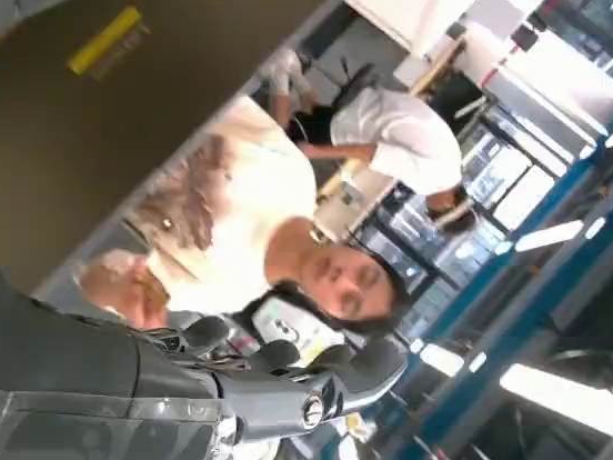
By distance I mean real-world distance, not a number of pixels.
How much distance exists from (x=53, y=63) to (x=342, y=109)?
1971 mm

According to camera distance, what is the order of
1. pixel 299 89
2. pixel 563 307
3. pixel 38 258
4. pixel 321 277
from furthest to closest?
pixel 563 307 → pixel 299 89 → pixel 321 277 → pixel 38 258

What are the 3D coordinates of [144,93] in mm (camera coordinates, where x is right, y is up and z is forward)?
(-124, 104, 363)

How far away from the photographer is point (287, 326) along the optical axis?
7.002 feet

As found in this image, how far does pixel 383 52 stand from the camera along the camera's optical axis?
3.07 metres

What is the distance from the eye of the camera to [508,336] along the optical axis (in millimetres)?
4087

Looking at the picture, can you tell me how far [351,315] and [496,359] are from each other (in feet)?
11.93

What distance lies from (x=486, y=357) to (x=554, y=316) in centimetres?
70.6

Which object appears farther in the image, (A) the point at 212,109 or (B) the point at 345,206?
(B) the point at 345,206

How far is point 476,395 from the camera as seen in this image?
4.03 meters

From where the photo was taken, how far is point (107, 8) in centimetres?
40.4

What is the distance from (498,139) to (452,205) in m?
3.61

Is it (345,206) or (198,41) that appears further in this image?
(345,206)

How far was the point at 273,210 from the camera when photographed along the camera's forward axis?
0.98 m

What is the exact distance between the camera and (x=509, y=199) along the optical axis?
536.4cm

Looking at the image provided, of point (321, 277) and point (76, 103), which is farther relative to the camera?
point (321, 277)

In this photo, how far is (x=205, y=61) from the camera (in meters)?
0.36

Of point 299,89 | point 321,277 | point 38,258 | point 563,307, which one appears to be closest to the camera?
point 38,258

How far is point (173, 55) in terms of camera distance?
0.37m

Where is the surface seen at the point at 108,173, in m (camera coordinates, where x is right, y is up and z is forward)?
(-0.143, 0.040, 0.340)

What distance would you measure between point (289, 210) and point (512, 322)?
12.020ft

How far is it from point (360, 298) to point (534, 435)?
128.61 inches

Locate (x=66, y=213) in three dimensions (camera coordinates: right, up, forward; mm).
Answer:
(-171, 11, 333)
